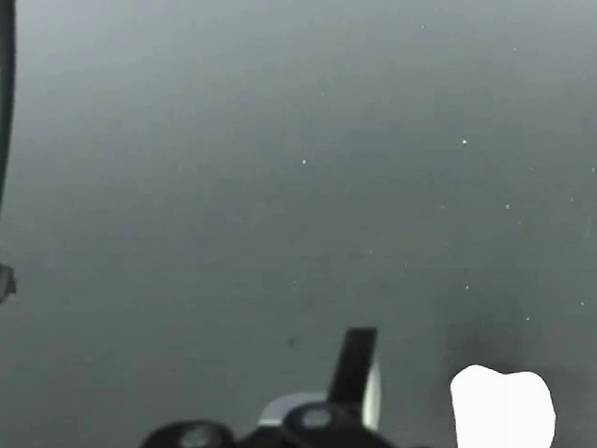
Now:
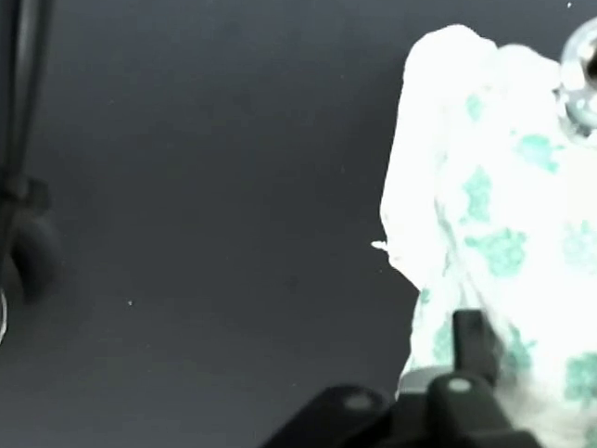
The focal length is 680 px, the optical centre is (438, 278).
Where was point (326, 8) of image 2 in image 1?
[395, 365]
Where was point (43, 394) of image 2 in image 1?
out of view
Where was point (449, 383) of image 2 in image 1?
on the gripper
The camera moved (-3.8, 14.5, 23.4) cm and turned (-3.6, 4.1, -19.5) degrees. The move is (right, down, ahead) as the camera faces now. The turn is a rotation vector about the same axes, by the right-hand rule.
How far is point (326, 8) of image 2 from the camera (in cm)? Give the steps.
Same point in image 1: (395, 365)
Lens distortion: small
Corrected for the turn = (395, 365) rotated by (3.6, -4.1, 19.5) degrees = (328, 296)
Disparity in y = 296 - 8 = 288 px
Pixels from centre = 296 - 278 = 18 px
Depth = (focal length × move down - pixels from centre × move ahead) / disparity = (680 × 14.5 - 18 × 23.4) / 288 = (9860 - 421.2) / 288 = 9438.8 / 288 = 32.8 cm
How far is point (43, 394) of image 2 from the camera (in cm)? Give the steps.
Same point in image 1: out of view, so can't triangulate
Estimated depth ≈ 40.5 cm
